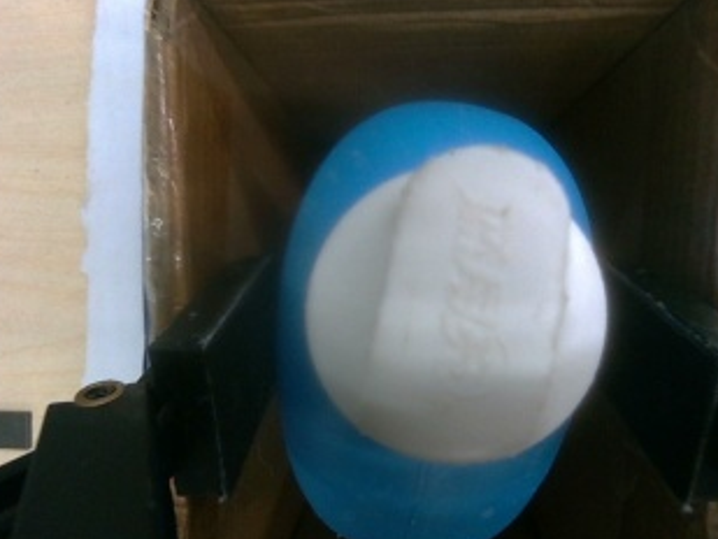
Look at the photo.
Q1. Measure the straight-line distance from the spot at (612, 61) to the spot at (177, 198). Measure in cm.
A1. roughly 9.9 cm

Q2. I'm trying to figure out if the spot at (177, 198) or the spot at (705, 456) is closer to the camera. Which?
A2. the spot at (705, 456)

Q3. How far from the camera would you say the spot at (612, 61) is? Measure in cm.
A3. roughly 11.2 cm

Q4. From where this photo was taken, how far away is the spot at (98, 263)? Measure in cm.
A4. roughly 26.7 cm

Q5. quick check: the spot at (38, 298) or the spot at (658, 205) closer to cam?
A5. the spot at (658, 205)

